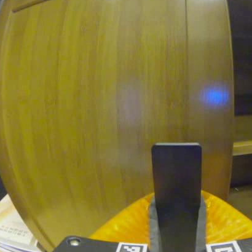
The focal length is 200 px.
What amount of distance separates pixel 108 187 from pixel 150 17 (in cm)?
19.5

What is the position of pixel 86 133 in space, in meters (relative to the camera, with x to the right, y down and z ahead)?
(-0.039, 0.009, 0.193)

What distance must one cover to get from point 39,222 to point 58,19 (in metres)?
0.311

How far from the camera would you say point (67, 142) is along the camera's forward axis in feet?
0.657

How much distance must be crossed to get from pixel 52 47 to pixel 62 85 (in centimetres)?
4.8

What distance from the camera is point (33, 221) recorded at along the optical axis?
0.252 metres

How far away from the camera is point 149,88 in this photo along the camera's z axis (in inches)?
6.63

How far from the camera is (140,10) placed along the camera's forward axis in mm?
156

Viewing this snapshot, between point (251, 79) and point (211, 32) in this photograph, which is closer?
point (211, 32)

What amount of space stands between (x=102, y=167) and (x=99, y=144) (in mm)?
28

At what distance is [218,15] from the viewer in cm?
13.4

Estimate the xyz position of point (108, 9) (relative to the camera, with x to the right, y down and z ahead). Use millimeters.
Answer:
(-24, -127, 163)

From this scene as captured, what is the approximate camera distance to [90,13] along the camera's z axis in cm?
16.8

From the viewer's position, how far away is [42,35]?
18.6 cm

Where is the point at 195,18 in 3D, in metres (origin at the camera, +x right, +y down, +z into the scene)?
(0.058, -0.109, 0.142)

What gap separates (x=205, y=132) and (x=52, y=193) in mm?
198

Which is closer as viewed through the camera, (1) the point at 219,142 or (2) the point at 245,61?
(1) the point at 219,142

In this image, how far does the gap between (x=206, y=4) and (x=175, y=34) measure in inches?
1.82

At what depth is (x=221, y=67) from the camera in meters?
0.144

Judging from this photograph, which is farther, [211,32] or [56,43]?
[56,43]

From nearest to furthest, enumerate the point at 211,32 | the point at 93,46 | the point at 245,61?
the point at 211,32 → the point at 93,46 → the point at 245,61

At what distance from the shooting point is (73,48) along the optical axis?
0.180 metres

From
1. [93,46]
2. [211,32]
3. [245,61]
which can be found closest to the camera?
[211,32]
